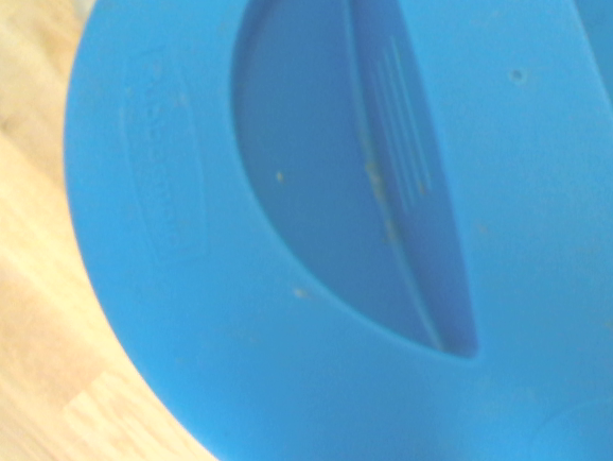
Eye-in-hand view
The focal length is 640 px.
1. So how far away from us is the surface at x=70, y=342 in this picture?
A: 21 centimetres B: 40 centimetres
B
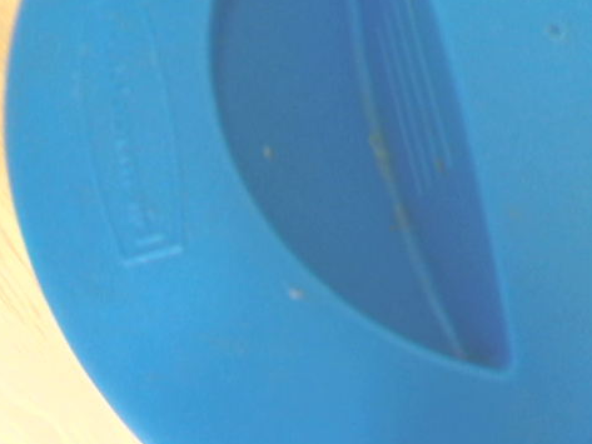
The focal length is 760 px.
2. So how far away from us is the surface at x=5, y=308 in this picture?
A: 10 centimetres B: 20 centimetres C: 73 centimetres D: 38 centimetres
D
